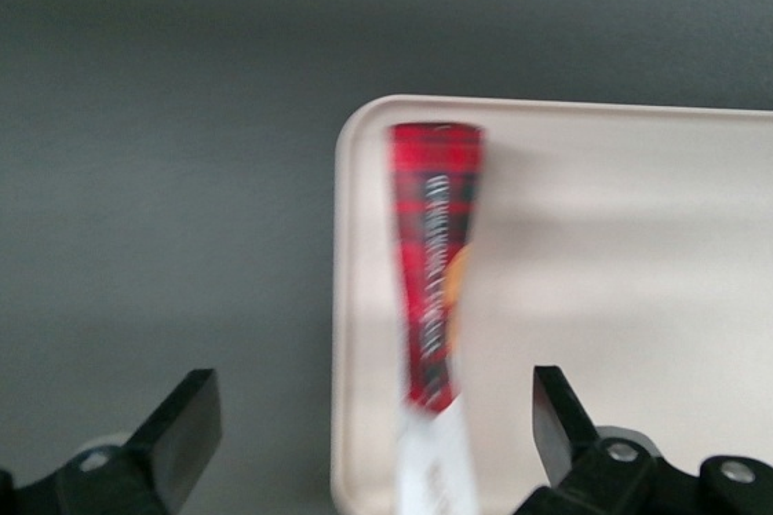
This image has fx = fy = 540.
Prompt: How far are the tips of the gripper jaws from the red cookie box at x=436, y=276?
Response: Around 3.7 inches.

Prompt: How far must the end effector move forward until its tips are level with the tray at x=657, y=276?
Response: Around 6.8 inches.

Prompt: Does aligning the hand with the tray at x=657, y=276 involve moving right? (yes/no)
Response: Yes.

